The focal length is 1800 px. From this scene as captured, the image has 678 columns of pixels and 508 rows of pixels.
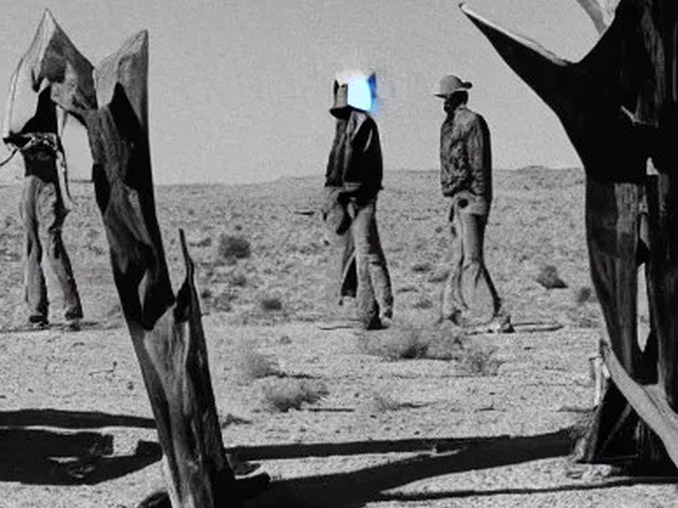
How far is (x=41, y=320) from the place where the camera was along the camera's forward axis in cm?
1723

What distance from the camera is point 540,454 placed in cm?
1037

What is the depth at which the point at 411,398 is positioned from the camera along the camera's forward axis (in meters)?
13.1

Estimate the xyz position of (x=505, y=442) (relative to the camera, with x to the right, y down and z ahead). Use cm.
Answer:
(101, 114, 1091)

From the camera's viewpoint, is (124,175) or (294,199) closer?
(124,175)

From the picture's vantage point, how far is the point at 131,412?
40.8 ft

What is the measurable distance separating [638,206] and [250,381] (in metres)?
5.63

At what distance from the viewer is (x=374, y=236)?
17.2 m

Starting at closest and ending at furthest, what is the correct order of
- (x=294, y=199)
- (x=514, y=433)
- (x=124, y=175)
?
(x=124, y=175) < (x=514, y=433) < (x=294, y=199)

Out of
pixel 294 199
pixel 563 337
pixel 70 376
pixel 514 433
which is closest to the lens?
pixel 514 433

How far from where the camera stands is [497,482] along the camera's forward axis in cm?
957

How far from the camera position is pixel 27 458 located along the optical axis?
34.4 ft

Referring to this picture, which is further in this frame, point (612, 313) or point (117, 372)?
point (117, 372)

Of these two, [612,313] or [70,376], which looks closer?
[612,313]

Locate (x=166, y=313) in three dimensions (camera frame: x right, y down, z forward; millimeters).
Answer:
(-795, 274, 8297)

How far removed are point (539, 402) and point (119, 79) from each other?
5.54 meters

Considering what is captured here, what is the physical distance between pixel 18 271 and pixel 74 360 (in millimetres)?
14453

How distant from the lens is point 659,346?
29.5 ft

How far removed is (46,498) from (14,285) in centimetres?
1709

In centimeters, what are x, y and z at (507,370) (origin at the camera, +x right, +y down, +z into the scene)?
(137, 95, 1467)

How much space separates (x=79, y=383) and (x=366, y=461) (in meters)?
4.19

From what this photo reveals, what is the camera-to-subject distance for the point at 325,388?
13.6 meters

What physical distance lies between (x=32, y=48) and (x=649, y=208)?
7353mm
